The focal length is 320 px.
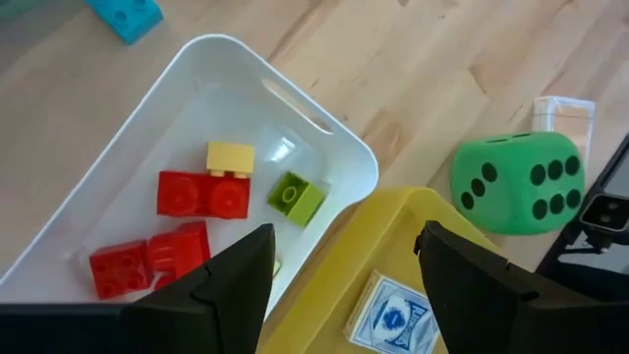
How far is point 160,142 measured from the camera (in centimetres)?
23.5

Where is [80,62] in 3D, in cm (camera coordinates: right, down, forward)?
(-16.5, -8.2, 21.9)

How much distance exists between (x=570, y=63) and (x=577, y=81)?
23 mm

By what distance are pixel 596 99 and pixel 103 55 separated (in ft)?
1.652

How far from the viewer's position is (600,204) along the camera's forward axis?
362 mm

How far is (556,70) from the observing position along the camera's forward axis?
350 millimetres

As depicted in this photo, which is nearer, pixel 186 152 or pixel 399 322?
pixel 186 152

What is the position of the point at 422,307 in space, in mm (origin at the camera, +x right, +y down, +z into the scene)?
(99, 121, 300)

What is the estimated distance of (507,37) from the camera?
0.326 metres

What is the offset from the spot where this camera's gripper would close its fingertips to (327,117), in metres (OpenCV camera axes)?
(-0.004, -0.058, 0.088)

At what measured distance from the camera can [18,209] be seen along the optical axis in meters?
0.217

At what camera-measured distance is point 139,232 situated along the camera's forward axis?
0.774ft

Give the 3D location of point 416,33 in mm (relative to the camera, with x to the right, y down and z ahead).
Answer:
(92, -136, 294)

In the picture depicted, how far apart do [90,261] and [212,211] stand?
3.40 inches

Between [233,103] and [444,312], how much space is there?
0.214 metres

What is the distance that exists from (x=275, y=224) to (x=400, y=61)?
18.6 cm

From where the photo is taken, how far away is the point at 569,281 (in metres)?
0.374

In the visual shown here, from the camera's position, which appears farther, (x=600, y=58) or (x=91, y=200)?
(x=600, y=58)

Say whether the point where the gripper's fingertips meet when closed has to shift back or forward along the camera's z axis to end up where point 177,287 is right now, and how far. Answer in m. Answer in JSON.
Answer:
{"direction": "back", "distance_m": 0.046}

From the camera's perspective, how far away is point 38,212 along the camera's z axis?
0.723 ft

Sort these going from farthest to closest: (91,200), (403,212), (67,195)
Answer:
1. (403,212)
2. (67,195)
3. (91,200)

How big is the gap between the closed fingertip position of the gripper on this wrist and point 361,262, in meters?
0.123

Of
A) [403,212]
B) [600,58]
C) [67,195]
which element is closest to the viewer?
[67,195]

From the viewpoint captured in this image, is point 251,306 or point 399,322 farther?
point 399,322

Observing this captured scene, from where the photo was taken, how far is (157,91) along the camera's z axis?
0.570 ft

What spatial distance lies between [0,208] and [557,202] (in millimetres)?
416

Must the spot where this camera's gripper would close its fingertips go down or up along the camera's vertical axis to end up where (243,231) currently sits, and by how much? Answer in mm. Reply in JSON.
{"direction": "down", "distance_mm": 23}
